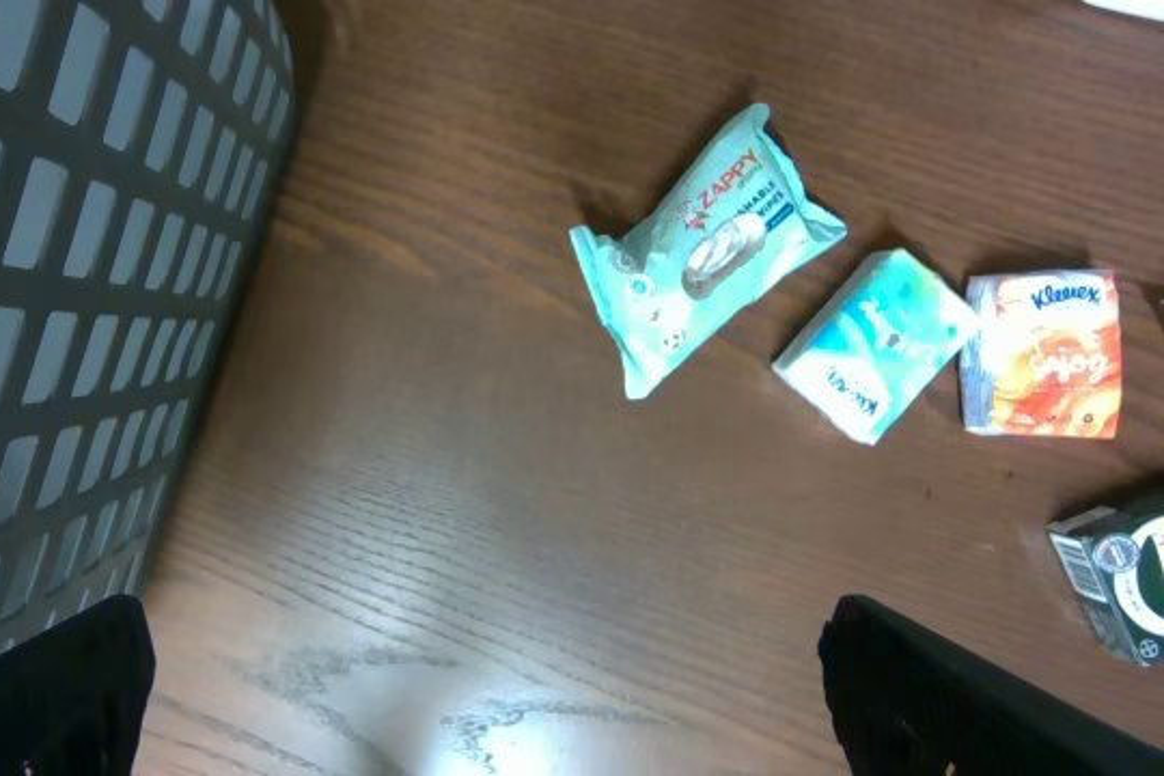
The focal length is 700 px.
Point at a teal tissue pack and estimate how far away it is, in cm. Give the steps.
Location: (736, 229)
Edge pixels: (601, 317), (801, 179)
Size in pixels = sqrt((801 - 601)^2 + (317 - 179)^2) = 243 px
Real size: about 10.4 cm
Depth = focal length * real size / size in pixels = 700 * 10.4 / 243 = 30.0 cm
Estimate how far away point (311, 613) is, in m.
0.36
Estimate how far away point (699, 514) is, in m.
0.34
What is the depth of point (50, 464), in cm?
21.6
